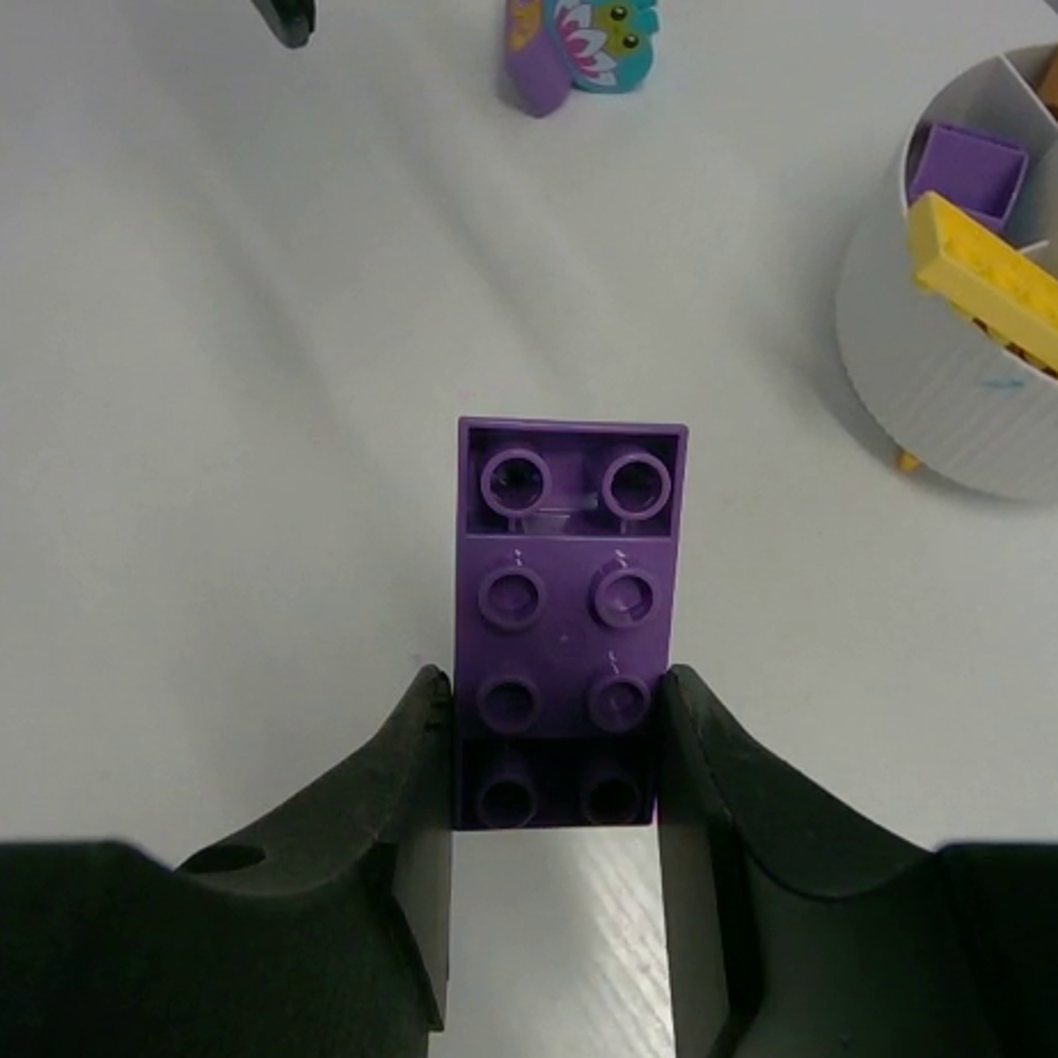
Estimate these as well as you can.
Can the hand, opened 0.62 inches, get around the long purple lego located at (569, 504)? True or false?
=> False
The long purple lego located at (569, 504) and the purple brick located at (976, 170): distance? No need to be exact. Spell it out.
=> Nine inches
